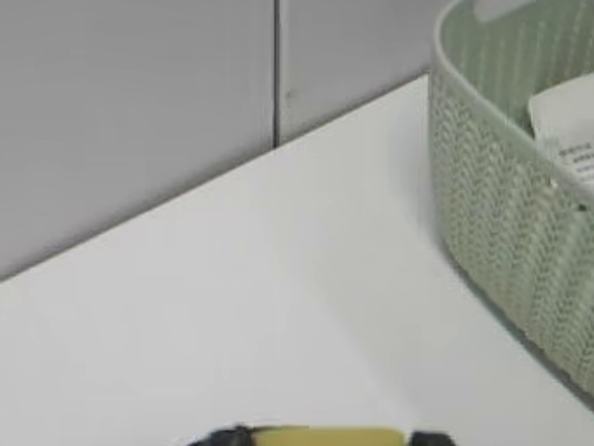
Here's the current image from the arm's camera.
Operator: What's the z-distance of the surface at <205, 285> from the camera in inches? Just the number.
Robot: 12.2
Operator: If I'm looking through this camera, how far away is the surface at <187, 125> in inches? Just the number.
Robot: 12.8
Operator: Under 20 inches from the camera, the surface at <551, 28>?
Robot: yes
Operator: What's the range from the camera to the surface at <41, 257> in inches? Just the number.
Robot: 12.5
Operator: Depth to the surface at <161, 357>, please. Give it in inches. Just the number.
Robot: 11.3
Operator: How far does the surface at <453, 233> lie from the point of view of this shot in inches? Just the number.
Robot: 11.9
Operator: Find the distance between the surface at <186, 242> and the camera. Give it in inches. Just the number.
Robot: 12.7
